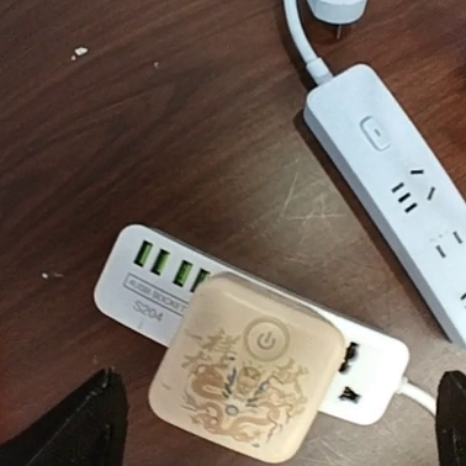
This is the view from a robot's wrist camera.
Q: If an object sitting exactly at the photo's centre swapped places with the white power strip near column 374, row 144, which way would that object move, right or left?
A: Right
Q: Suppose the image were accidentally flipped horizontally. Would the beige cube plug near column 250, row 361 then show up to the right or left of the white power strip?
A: Right
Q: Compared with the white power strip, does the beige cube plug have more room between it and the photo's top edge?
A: Yes
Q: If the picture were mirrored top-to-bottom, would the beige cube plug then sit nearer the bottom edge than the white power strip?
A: No
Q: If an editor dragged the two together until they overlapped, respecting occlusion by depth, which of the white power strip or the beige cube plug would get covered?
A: The white power strip
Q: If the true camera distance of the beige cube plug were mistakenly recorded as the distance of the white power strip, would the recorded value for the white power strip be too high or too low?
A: Too low
